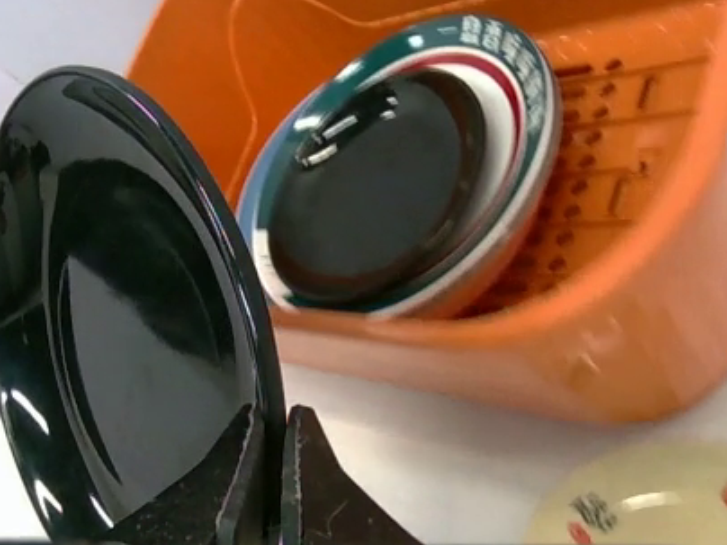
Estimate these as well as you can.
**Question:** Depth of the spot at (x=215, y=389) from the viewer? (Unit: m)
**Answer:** 0.173m

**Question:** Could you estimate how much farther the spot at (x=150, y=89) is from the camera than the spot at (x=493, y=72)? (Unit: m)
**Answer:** 0.085m

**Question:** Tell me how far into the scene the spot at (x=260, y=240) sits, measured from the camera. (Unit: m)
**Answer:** 0.451m

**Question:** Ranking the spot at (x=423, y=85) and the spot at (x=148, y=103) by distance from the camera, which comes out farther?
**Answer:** the spot at (x=423, y=85)

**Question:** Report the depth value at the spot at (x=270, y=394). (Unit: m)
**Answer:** 0.133m

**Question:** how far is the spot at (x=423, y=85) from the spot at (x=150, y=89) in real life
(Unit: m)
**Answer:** 0.192m

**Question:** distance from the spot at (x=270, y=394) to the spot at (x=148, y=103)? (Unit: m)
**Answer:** 0.066m

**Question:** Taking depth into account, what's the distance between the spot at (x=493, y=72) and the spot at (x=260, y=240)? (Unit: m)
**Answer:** 0.169m

